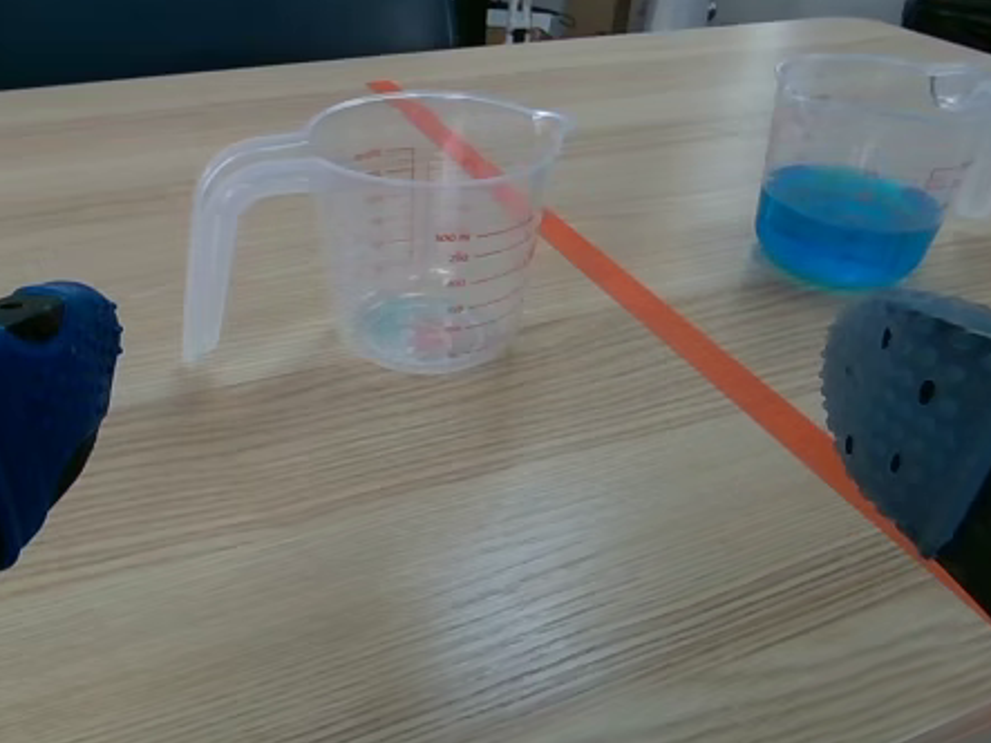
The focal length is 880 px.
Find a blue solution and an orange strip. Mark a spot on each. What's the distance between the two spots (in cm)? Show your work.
Blue solution: pixel (840, 227), depth ≈ 38.5 cm
Orange strip: pixel (790, 428), depth ≈ 31.7 cm
Gap across the image ≈ 9.7 cm
Depth gap = 38.5 − 31.7 = 6.8 cm
Distance = √(gap across the image² + depth gap²) = √(9.7² + 6.8²) = 11.8 cm
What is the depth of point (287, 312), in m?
0.375
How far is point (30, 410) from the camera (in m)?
0.094
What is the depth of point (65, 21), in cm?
72.9
